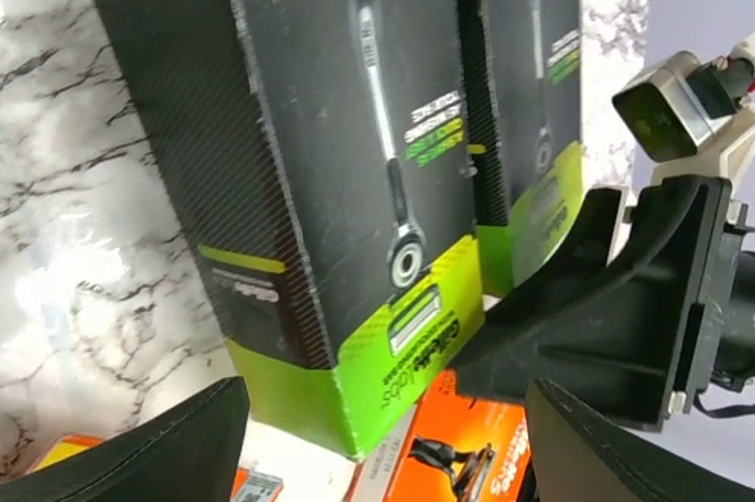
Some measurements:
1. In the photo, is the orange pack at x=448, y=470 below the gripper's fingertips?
Yes.
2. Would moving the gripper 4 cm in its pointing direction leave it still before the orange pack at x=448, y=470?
Yes.
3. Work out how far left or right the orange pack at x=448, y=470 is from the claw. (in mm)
28 right
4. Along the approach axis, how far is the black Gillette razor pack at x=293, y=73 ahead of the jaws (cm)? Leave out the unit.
6.3
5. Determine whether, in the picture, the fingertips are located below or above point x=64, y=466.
Above.
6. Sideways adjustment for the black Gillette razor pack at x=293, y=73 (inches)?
0.9 left
